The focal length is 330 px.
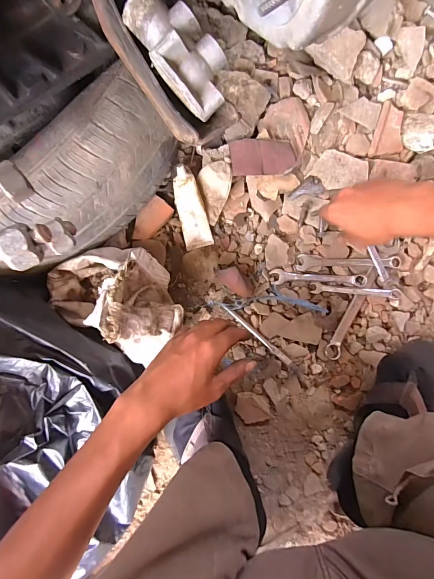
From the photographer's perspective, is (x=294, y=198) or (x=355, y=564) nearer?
(x=355, y=564)

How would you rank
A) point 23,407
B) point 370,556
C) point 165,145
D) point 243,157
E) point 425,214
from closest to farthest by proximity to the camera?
point 425,214
point 370,556
point 23,407
point 165,145
point 243,157

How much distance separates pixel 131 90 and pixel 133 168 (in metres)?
0.089

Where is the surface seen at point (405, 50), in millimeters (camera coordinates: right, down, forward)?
(291, -369, 499)

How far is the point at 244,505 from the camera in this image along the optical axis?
42.0cm

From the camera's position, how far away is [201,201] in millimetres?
506

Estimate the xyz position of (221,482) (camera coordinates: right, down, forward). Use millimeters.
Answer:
(5, 231, 408)

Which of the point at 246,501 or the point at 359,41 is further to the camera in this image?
the point at 359,41

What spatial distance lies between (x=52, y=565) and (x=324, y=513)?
0.426m

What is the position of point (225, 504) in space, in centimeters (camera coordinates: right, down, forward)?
(0.9, 24.3, 38.8)

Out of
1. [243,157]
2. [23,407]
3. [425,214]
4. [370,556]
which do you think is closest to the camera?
[425,214]

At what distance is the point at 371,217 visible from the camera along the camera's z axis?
366 mm

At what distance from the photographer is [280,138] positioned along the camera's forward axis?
52.2cm

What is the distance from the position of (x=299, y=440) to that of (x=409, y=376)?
19.3 centimetres

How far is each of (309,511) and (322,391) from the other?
191 mm

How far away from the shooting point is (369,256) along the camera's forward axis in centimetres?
51.1

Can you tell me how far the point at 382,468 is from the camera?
0.408m

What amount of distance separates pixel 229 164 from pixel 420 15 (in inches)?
15.29

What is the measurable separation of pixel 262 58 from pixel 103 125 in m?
0.317

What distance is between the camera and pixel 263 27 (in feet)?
0.935

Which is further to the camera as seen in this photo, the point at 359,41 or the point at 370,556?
the point at 359,41

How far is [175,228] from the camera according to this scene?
1.782 ft

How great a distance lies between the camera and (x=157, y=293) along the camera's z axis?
47.4 centimetres
